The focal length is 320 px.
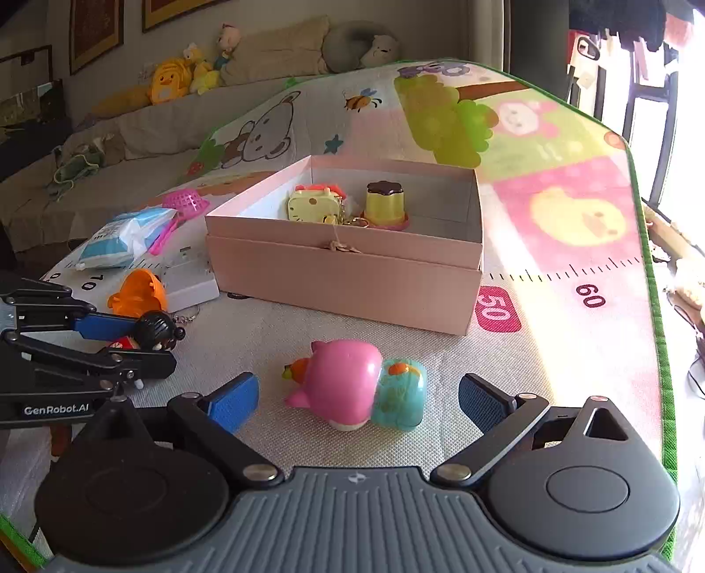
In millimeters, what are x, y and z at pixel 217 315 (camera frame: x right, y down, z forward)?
(-106, 14, 234)

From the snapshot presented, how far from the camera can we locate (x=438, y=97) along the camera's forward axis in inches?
19.15

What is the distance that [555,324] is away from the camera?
21.7 centimetres

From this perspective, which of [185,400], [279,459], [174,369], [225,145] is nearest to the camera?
[185,400]

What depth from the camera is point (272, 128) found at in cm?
70.2

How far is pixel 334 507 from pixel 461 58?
108.5 cm

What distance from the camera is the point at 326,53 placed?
40.74 inches

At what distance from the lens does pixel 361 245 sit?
19.5cm

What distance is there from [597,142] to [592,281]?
27.9cm

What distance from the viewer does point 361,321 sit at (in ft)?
0.745

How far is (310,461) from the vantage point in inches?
5.65

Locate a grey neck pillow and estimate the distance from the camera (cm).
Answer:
[361, 46], 103.1 cm

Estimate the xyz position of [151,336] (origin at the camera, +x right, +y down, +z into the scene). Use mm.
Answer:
(-127, 24, 173)

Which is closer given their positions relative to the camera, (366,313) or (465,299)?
(465,299)

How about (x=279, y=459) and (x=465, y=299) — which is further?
(x=465, y=299)

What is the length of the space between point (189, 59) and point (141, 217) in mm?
1525

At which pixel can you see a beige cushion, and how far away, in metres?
(277, 48), 1.046 metres

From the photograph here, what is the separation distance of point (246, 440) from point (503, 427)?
0.130 meters

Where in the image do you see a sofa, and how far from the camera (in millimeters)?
(146, 132), 1246 millimeters

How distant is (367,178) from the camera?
0.357 meters
